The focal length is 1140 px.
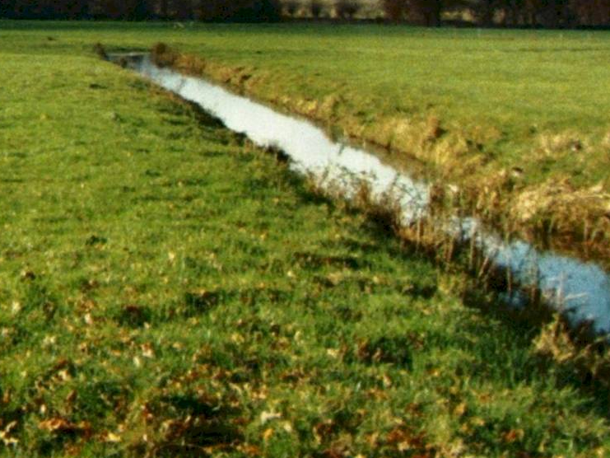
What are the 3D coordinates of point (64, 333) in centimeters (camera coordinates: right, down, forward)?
(-212, 92, 1002)

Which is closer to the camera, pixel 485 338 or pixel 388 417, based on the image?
pixel 388 417

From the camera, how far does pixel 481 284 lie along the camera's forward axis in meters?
14.3

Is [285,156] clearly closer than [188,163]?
No

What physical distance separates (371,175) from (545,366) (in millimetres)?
8768

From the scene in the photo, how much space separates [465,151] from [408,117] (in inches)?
233

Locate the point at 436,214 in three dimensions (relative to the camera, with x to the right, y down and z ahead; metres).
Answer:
(2.04, -0.23, 17.66)

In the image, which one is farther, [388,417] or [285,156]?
[285,156]

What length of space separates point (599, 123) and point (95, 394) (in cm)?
2073

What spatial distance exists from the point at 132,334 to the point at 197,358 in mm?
788

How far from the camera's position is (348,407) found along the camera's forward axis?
29.1 feet

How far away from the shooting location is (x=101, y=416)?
865cm

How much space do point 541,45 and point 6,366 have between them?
63.2 metres

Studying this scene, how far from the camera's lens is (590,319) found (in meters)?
13.7

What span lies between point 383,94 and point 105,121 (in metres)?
13.7

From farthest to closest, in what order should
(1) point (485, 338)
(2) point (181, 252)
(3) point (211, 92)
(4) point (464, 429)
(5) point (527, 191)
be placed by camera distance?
(3) point (211, 92) → (5) point (527, 191) → (2) point (181, 252) → (1) point (485, 338) → (4) point (464, 429)

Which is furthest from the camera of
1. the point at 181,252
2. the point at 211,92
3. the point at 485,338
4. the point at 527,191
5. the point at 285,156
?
the point at 211,92

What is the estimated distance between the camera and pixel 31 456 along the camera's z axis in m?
7.93

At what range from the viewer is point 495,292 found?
14173 millimetres

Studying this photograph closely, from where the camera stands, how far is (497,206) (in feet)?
65.3

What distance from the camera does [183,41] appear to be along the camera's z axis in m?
77.3

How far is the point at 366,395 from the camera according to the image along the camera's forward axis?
9115mm

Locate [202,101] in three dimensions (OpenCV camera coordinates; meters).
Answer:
(-3.72, -4.64, 41.27)
